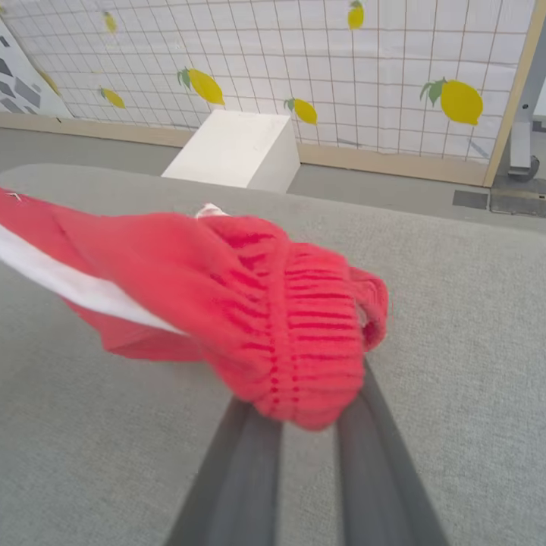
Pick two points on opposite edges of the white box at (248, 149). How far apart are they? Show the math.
True size ≈ 26.2 cm
Endpoints: (189, 141), (298, 156)
Size in pixels = √((298 − 189)² + (156 − 141)²) = 110 px
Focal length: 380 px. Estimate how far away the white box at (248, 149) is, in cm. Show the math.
Depth = focal length × true size / size in pixels = 380 × 26.2 / 110 = 90.5 cm
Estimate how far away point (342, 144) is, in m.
0.887
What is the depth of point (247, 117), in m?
0.904
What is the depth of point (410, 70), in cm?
69.4
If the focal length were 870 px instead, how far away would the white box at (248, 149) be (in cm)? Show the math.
Depth = focal length × true size / size in pixels = 870 × 26.2 / 110 = 207.2 cm
